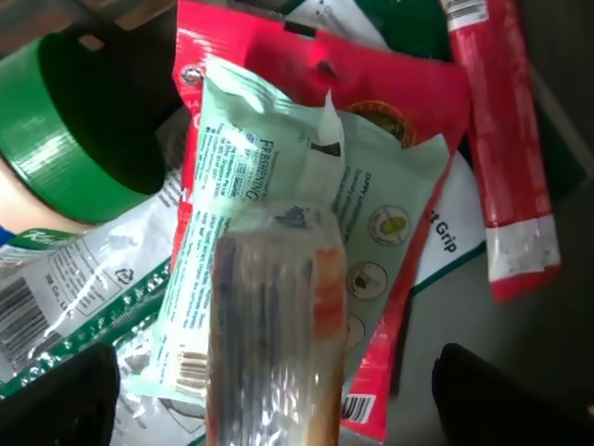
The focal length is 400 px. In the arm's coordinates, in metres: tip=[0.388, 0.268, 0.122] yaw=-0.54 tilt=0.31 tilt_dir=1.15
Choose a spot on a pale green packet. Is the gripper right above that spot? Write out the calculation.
Pale green packet: pixel (258, 186)
Where the gripper would land: (269, 365)
Gap right in the image: about -0.006 m
Gap up in the image: about 0.041 m
Image right, in the arm's axes = (cos(yaw), sin(yaw)) = (cos(-0.54), sin(-0.54)) = (0.858, -0.514)
Image up, in the arm's axes = (-sin(yaw), cos(yaw)) = (0.514, 0.858)
Move = gap right * image right + gap up * image up = -0.006 * (0.858, -0.514) + 0.041 * (0.514, 0.858) = (0.016, 0.038) m
Target = tip + move = (0.388, 0.268) + (0.016, 0.038) = (0.404, 0.306) m
Length of the move = sqrt(0.016^2 + 0.038^2) = 0.041 m
Lined up (within 0.02 m)? 0.041 >= 0.02, so no
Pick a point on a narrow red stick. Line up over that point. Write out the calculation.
Narrow red stick: pixel (505, 136)
Where the gripper would land: (269, 365)
Gap right in the image: about 0.091 m
Gap up in the image: about 0.059 m
Image right, in the arm's axes = (cos(yaw), sin(yaw)) = (cos(-0.54), sin(-0.54)) = (0.858, -0.514)
Image up, in the arm's axes = (-sin(yaw), cos(yaw)) = (0.514, 0.858)
Move = gap right * image right + gap up * image up = 0.091 * (0.858, -0.514) + 0.059 * (0.514, 0.858) = (0.108, 0.004) m
Target = tip + move = (0.388, 0.268) + (0.108, 0.004) = (0.496, 0.272) m
Length of the move = sqrt(0.108^2 + 0.004^2) = 0.108 m
Lined up to begin with (within 0.02 m)? 0.108 >= 0.02, so no
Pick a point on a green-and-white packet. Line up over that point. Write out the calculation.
Green-and-white packet: pixel (35, 316)
Where the gripper would land: (269, 365)
Gap right in the image: about -0.115 m
Gap up in the image: about -0.024 m (measured parallel to the ground, though from here the point appears above the landing spot)
Image right, in the arm's axes = (cos(yaw), sin(yaw)) = (cos(-0.54), sin(-0.54)) = (0.858, -0.514)
Image up, in the arm's axes = (-sin(yaw), cos(yaw)) = (0.514, 0.858)
Move = gap right * image right + gap up * image up = -0.115 * (0.858, -0.514) + (-0.024) * (0.514, 0.858) = (-0.111, 0.039) m
Target = tip + move = (0.388, 0.268) + (-0.111, 0.039) = (0.277, 0.307) m
Length of the move = sqrt((-0.111)^2 + 0.039^2) = 0.118 m
Lined up to begin with (within 0.02 m)? 0.118 >= 0.02, so no
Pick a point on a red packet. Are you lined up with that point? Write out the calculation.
Red packet: pixel (400, 99)
Where the gripper would land: (269, 365)
Gap right in the image: about 0.047 m
Gap up in the image: about 0.072 m
Image right, in the arm's axes = (cos(yaw), sin(yaw)) = (cos(-0.54), sin(-0.54)) = (0.858, -0.514)
Image up, in the arm's axes = (-sin(yaw), cos(yaw)) = (0.514, 0.858)
Move = gap right * image right + gap up * image up = 0.047 * (0.858, -0.514) + 0.072 * (0.514, 0.858) = (0.077, 0.038) m
Target = tip + move = (0.388, 0.268) + (0.077, 0.038) = (0.465, 0.306) m
Length of the move = sqrt(0.077^2 + 0.038^2) = 0.086 m
Lined up (within 0.02 m)? 0.086 >= 0.02, so no
